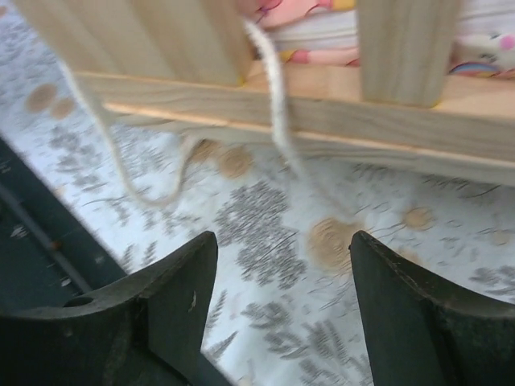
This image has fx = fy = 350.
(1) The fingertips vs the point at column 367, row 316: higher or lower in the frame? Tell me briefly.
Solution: In the frame, the fingertips appear higher than the point at column 367, row 316.
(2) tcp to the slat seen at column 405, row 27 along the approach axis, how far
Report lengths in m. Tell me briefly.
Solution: Roughly 0.012 meters.
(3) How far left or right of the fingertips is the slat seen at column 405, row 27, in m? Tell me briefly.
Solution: Approximately 0.033 meters to the right.
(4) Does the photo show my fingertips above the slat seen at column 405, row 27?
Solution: No.
